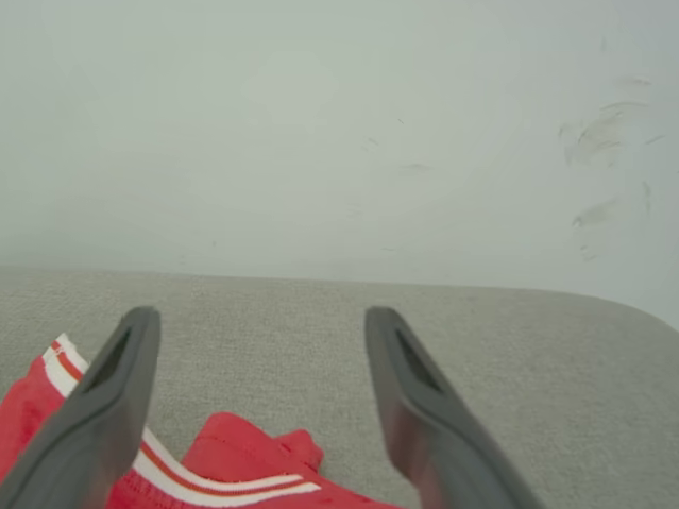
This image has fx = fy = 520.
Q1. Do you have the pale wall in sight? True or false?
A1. True.

